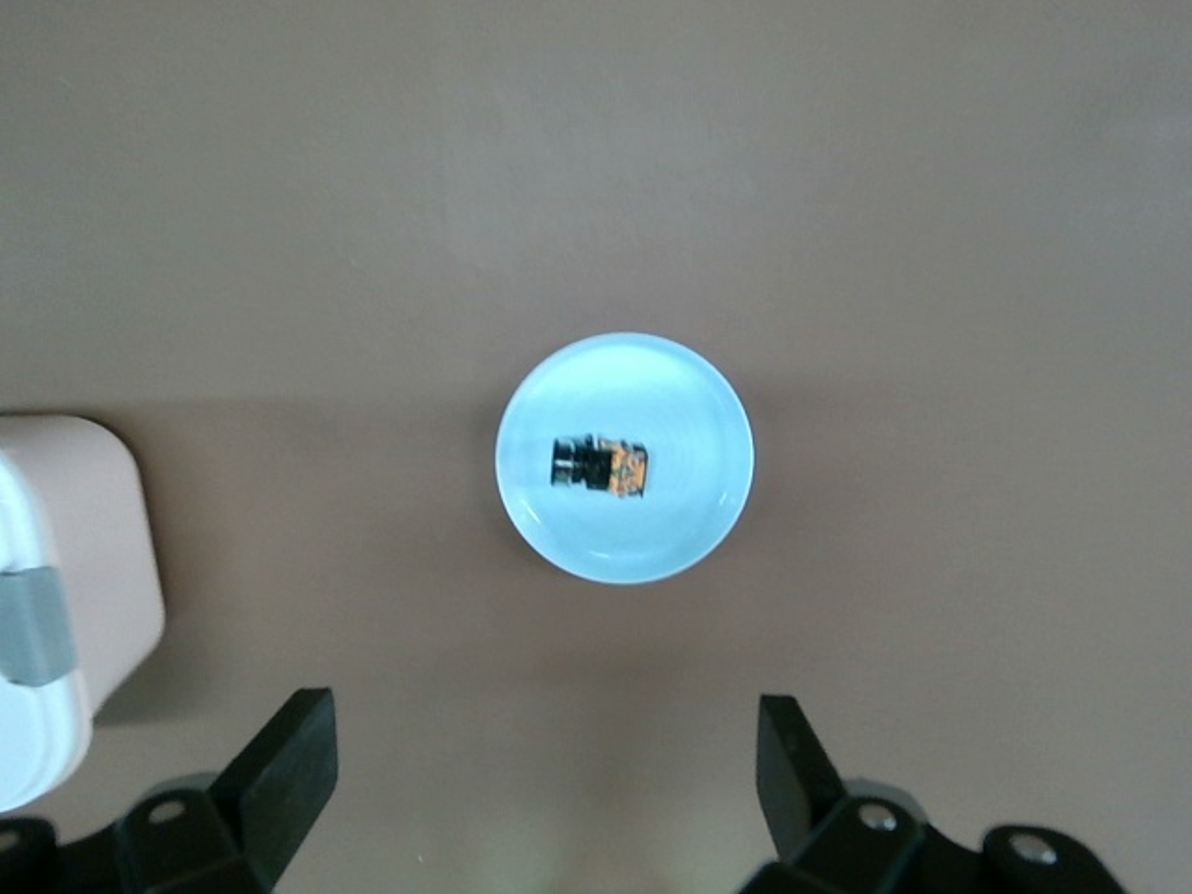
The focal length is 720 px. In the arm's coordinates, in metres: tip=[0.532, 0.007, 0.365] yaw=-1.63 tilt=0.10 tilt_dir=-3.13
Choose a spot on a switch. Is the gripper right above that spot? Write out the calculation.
Switch: pixel (600, 466)
Spot straight below the gripper: (576, 425)
Offset right in the picture ≈ 0.016 m
Offset up in the picture ≈ -0.024 m
Picture right, in the arm's axes = (cos(yaw), sin(yaw)) = (cos(-1.63), sin(-1.63)) = (-0.059, -0.998)
Picture up, in the arm's axes = (-sin(yaw), cos(yaw)) = (0.998, -0.059)
Move = offset right × picture right + offset up × picture up = 0.016 × (-0.059, -0.998) + (-0.024) × (0.998, -0.059) = (-0.025, -0.015) m
Goal = tip + move = (0.532, 0.007) + (-0.025, -0.015) = (0.507, -0.008) m
Length of the move = √((-0.025)² + (-0.015)²) = 0.029 m
Lined up (within 0.02 m)? 0.029 ≥ 0.02, so no
